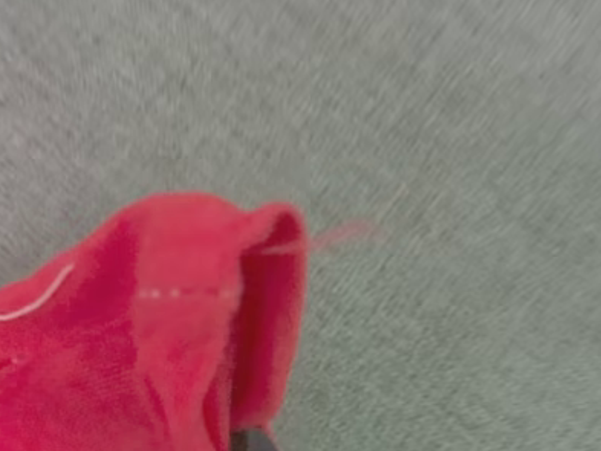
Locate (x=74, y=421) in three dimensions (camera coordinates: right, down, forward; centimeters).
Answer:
(-4.0, 3.5, 12.8)

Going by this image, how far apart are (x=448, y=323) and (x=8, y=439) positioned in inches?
3.32

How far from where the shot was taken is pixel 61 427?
0.127 metres

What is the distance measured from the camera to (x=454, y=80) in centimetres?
15.5

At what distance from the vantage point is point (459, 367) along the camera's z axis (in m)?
0.146

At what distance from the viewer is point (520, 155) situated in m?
0.155

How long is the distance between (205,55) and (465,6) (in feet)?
0.171

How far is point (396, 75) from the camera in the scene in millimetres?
152

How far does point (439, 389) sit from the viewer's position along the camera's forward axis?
0.145 meters

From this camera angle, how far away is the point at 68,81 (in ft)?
0.458

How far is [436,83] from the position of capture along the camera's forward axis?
0.504 ft

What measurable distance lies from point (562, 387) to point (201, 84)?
0.090 metres

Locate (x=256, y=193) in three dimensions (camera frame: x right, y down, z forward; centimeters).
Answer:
(-0.9, -0.6, 14.3)

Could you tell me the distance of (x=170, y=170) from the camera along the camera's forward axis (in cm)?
14.1

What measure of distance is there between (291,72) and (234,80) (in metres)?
0.011

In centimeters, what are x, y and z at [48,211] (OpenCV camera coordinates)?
(-4.6, -0.3, 13.6)
